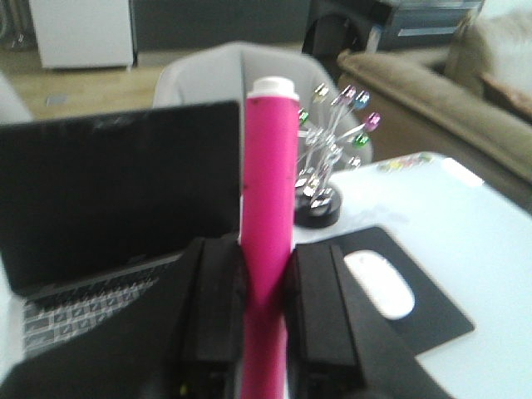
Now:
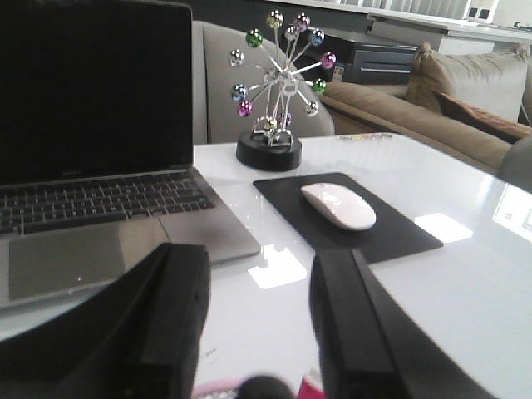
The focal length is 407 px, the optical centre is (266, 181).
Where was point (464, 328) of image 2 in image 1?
out of view
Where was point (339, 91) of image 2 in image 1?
[374, 65]
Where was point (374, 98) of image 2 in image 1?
[411, 78]
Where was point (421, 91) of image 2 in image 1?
[462, 64]
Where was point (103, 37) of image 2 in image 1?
[159, 145]
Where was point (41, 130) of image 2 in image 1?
[110, 230]
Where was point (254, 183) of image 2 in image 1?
hidden
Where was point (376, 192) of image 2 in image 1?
[412, 253]
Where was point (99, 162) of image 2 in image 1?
[159, 246]
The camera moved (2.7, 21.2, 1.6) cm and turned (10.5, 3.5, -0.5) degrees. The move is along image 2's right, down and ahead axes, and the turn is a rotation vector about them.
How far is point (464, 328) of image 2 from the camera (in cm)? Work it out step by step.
In image 1: out of view, so can't triangulate
Depth ≈ 36.7 cm
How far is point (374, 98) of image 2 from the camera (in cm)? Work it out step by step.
In image 1: (411, 78)
Lens distortion: small
Corrected for the turn = (411, 78) rotated by (-10.5, -3.5, 0.5) degrees = (380, 157)
Disparity in y = 157 - 98 = 59 px
Pixels from centre = 157 - 181 = -24 px
Depth = (focal length × move down - pixels from centre × move ahead) / disparity = (407 × 21.2 - (-24) × 1.6) / 59 = (8628.4 - (-38.4)) / 59 = 8666.8 / 59 = 146.9 cm
